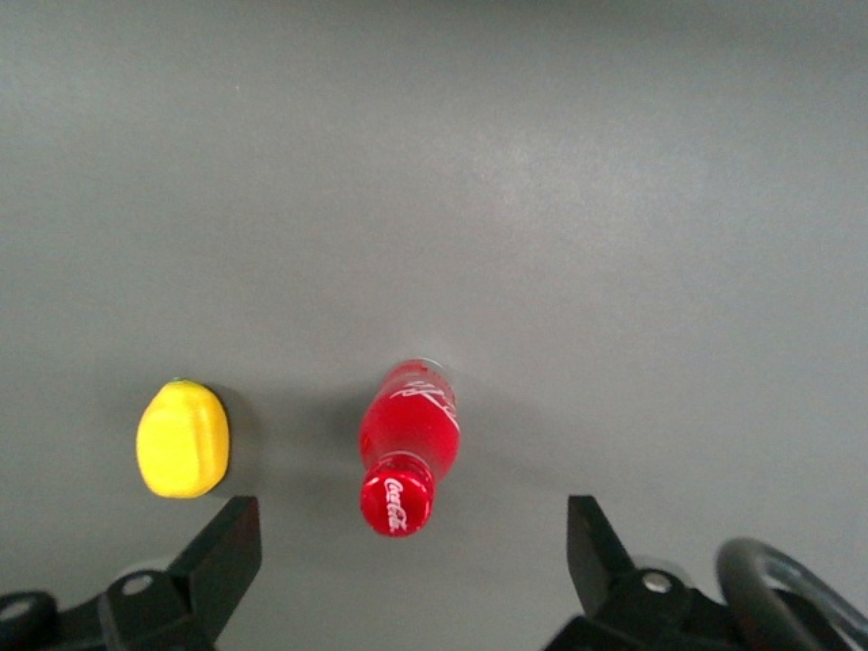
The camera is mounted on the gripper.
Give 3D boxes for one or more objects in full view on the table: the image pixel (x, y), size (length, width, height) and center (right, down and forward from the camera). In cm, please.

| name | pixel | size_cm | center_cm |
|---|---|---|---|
| red coca-cola bottle | [408, 440] | [4.4, 4.0, 18.1] | [-1.1, 4.7, 27.7] |
| yellow plastic object | [182, 436] | [7.4, 4.9, 4.2] | [-16.3, 7.3, 35.0] |

